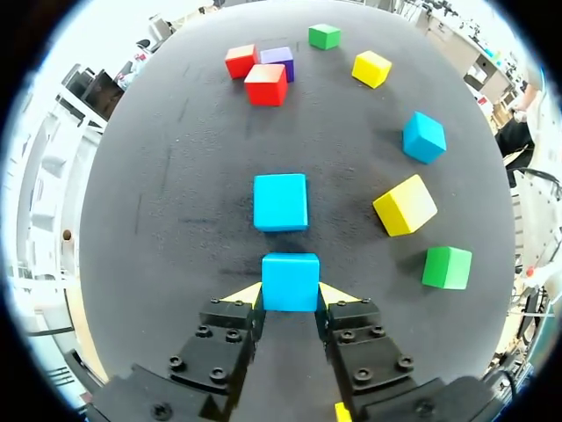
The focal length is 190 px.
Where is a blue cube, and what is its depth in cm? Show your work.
Position in the image: (290, 274)
Endpoints: (262, 282), (319, 282)
Span in the image = 319 - 262 = 57 px
Real span: about 3.1 cm
Distance = focal length * real span / span in the image = 190 * 3.1 / 57 = 10.3 cm
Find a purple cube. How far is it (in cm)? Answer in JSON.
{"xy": [276, 56], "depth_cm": 12.9}
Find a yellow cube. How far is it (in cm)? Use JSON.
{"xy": [407, 207], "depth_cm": 9.8}
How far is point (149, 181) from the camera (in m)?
0.145
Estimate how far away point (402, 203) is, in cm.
9.8
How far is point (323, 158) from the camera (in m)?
0.138
